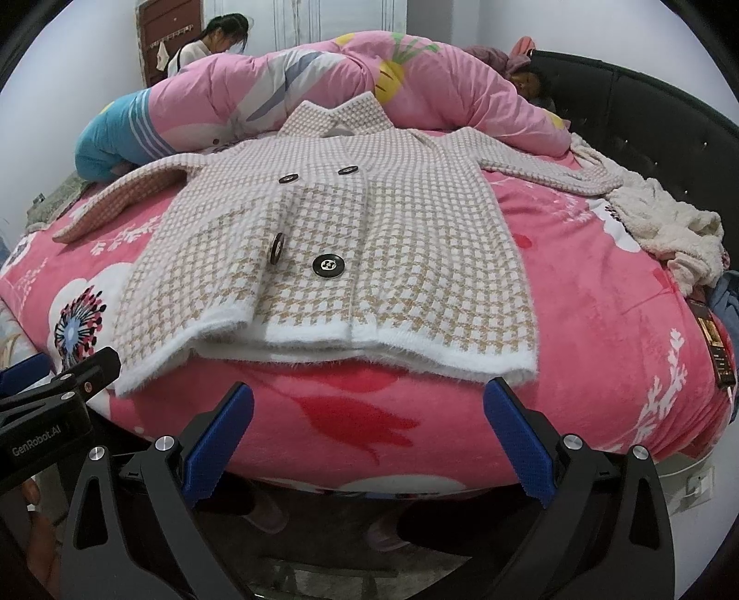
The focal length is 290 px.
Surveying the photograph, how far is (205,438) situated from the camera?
0.225 ft

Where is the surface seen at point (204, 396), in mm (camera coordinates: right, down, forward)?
(-121, 70, 181)

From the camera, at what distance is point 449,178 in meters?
0.341

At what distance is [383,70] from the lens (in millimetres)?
509

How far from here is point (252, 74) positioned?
470 mm

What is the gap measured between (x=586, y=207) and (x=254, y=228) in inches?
20.67

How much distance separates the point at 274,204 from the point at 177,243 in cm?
12.4

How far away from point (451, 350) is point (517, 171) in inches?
15.93

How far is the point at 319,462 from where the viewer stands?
0.174 metres

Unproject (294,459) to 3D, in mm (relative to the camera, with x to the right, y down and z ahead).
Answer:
(-50, 110, 174)

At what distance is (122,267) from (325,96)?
1.892 ft

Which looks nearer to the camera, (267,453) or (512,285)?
(267,453)

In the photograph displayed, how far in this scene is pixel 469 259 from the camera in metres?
0.229

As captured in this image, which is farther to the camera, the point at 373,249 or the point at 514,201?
the point at 514,201

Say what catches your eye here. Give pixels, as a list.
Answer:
- cream garment [665,222]

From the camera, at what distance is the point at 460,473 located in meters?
0.170

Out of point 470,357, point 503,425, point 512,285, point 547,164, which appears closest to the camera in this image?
point 503,425

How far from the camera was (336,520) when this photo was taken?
18.25 inches
